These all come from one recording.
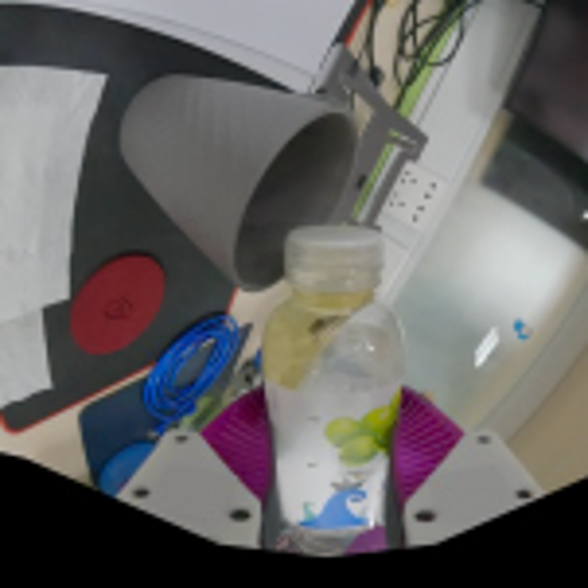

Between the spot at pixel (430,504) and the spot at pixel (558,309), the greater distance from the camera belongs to the spot at pixel (558,309).
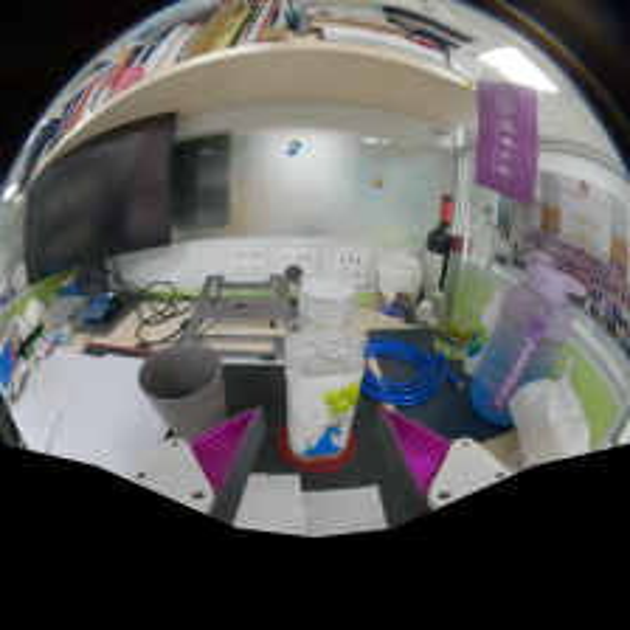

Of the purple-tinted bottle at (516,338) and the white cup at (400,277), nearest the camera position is the purple-tinted bottle.
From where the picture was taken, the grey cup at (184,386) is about 24.0 cm away.
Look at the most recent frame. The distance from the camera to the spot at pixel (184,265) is 52.3 cm.
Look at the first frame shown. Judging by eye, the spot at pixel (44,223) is 13.3 cm from the camera.
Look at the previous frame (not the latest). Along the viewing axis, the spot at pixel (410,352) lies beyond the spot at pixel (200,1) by 43.3 cm.
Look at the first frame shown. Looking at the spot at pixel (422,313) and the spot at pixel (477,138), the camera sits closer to the spot at pixel (477,138).
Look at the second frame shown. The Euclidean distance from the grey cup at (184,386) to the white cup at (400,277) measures 40.7 cm.
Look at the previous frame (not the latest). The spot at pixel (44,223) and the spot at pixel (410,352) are 54.2 cm apart.
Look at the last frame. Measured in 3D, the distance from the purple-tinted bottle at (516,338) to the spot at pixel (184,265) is 64.6 cm.
